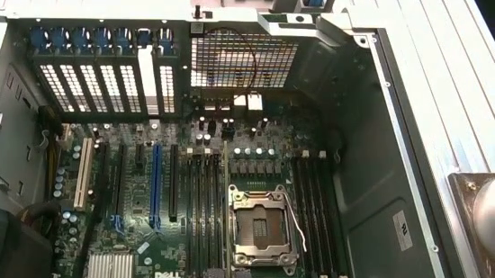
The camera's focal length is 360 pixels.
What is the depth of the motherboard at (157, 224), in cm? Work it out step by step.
Real size ≈ 31.3 cm
Opposite edges: (56, 235), (335, 205)
Apparent size = sqrt((335 - 56)^2 + (235 - 205)^2) = 281 px
Distance = focal length * real size / apparent size = 360 * 31.3 / 281 = 40.1 cm
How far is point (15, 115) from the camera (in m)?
0.332
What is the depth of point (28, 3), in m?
0.553
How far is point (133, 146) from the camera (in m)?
0.433
